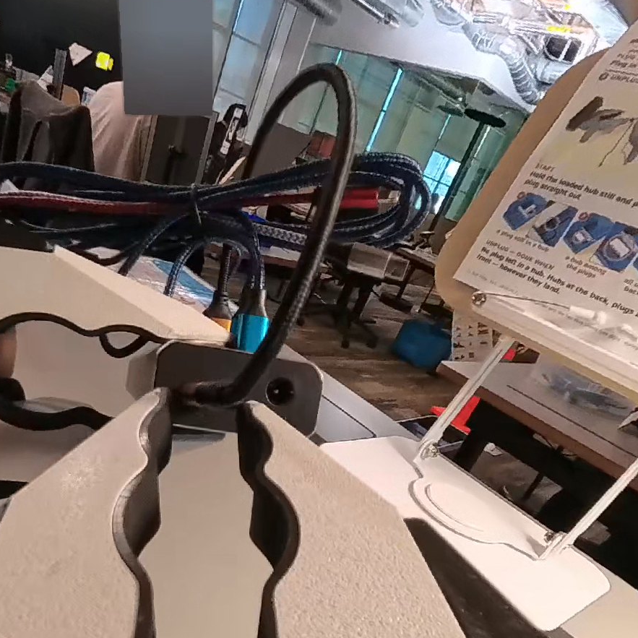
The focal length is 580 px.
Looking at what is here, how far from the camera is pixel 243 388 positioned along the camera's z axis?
146 mm

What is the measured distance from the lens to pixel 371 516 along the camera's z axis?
0.311 feet

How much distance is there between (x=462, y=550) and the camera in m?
0.443

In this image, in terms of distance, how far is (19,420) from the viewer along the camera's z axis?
0.167 metres

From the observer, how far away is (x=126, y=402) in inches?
18.18

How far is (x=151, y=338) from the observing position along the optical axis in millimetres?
183

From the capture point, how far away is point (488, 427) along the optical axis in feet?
6.086

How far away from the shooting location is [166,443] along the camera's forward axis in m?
0.121

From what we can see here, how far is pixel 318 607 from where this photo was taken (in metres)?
0.074
